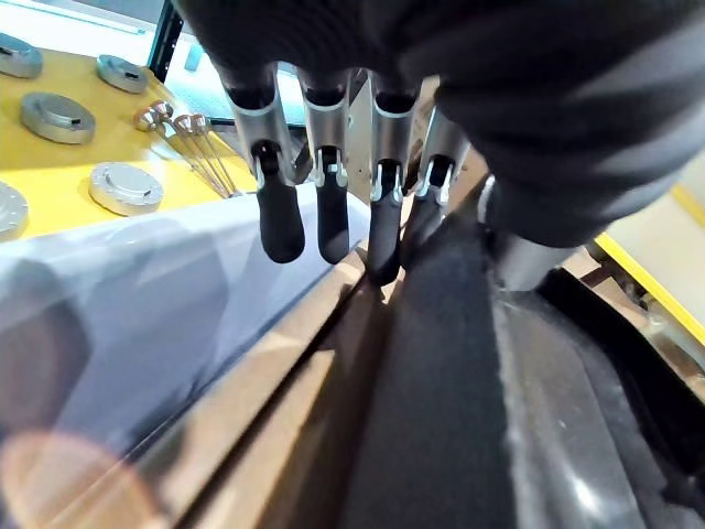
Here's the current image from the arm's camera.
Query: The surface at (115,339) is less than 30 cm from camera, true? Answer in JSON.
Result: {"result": true}
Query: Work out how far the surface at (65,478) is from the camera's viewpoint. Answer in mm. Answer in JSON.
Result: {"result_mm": 107}
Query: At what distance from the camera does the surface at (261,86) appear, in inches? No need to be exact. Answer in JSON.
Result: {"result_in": 4}
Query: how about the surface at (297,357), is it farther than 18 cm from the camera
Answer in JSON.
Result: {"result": false}
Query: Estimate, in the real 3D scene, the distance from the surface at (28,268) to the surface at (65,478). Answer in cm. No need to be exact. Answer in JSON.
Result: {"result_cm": 7}
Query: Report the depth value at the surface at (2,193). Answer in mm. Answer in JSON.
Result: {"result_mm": 318}
